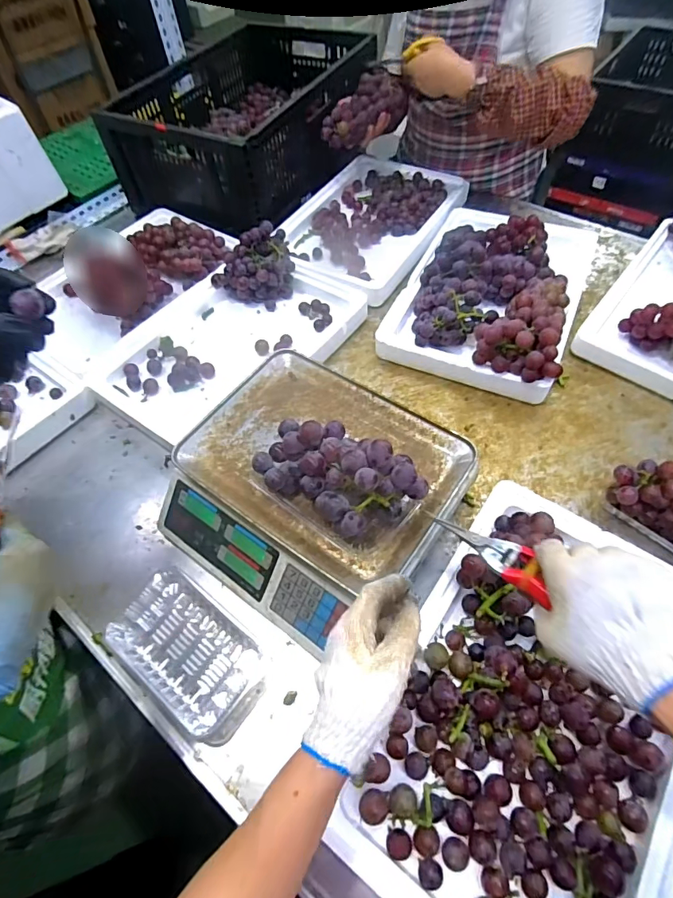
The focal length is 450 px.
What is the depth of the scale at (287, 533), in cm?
60.3
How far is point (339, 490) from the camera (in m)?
0.454
